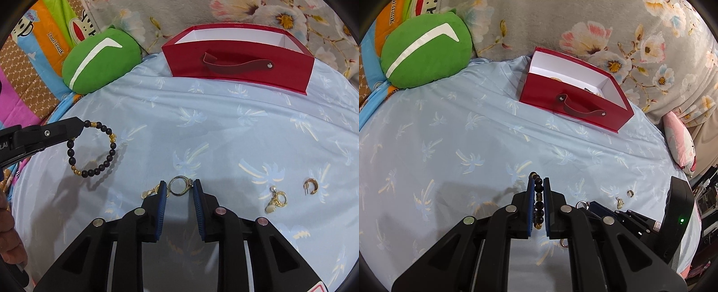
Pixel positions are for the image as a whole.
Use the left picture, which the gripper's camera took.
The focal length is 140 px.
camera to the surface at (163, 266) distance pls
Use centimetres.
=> ~8.6 centimetres
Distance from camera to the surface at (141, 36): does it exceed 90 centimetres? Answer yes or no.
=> no
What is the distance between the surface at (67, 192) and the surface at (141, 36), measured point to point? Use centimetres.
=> ~60.1 centimetres
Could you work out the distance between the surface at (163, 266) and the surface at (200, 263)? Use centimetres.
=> ~3.1 centimetres
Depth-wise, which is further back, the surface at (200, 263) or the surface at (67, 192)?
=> the surface at (67, 192)
